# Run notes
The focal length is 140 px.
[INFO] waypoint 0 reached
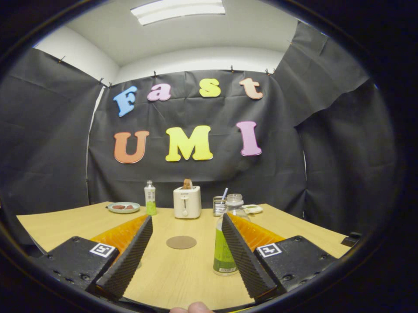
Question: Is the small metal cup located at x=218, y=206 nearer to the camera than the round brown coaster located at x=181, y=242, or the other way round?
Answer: the round brown coaster

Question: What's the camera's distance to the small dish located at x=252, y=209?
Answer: 686 millimetres

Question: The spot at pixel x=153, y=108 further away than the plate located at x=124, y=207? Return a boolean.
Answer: true

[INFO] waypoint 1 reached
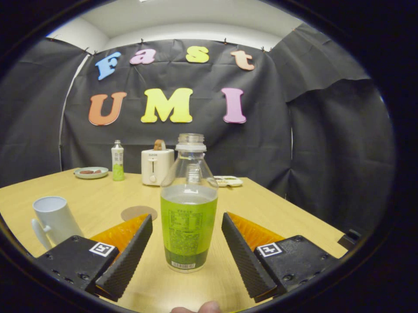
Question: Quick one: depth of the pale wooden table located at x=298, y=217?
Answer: 279 millimetres

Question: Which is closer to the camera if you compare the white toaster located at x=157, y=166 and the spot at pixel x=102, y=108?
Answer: the white toaster located at x=157, y=166

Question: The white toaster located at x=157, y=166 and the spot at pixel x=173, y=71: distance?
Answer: 836 millimetres

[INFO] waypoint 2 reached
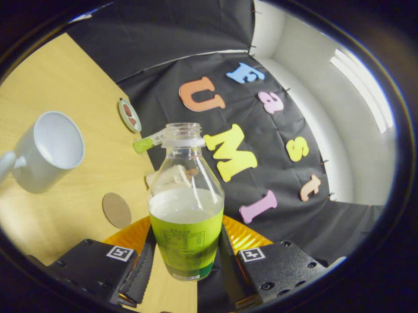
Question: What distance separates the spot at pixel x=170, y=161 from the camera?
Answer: 97 millimetres

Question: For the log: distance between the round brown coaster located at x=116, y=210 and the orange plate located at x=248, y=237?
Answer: 332 millimetres

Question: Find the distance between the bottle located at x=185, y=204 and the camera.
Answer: 86 millimetres

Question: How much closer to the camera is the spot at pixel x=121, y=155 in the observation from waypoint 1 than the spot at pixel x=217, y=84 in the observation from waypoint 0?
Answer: 564 millimetres

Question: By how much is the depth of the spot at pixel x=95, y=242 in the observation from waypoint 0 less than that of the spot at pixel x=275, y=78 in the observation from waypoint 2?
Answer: 1091 millimetres

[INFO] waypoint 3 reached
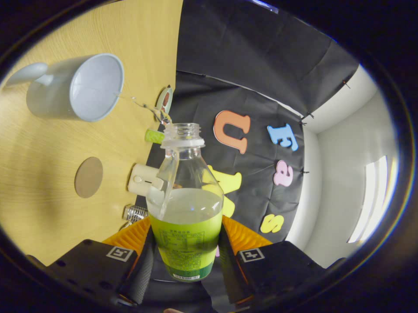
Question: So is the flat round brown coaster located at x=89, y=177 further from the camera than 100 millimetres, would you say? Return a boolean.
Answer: true

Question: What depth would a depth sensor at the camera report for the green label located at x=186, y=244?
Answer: 85 millimetres

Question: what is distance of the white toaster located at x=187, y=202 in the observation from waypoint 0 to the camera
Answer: 625 millimetres

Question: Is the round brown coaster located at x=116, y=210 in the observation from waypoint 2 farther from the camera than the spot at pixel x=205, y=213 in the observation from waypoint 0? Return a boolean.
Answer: false

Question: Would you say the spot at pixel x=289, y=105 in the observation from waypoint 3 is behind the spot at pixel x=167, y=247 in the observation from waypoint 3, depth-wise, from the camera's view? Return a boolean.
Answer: true

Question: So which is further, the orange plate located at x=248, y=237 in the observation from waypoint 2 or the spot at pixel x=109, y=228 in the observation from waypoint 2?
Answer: the spot at pixel x=109, y=228 in the observation from waypoint 2

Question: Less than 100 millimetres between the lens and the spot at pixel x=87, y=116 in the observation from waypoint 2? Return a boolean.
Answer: false

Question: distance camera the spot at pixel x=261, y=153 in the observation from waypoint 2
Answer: 938 millimetres

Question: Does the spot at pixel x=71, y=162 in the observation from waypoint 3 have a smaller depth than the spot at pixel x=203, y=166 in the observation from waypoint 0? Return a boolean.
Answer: true

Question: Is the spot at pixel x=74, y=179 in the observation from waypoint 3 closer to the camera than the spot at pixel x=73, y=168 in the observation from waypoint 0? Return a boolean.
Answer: true

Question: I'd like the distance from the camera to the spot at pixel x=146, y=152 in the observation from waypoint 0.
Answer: 983 millimetres

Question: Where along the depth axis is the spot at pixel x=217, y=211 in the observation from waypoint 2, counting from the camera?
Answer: 93 millimetres

